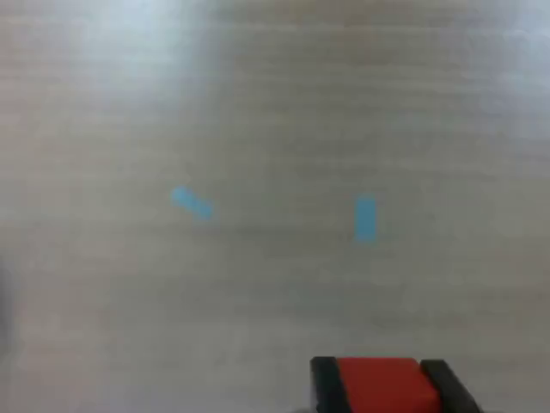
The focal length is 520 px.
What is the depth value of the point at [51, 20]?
In camera coordinates, the point at [51, 20] has a depth of 262 mm.

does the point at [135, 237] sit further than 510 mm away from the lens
Nope

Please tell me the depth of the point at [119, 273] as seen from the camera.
Measured from the camera, the point at [119, 273] is 292 mm away.

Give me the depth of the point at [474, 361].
The point at [474, 361] sits 305 mm from the camera.

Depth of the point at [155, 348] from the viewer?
From where the picture was taken, the point at [155, 348] is about 302 mm away.

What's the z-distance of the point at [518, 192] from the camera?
The distance between the lens and the point at [518, 192] is 283 mm.

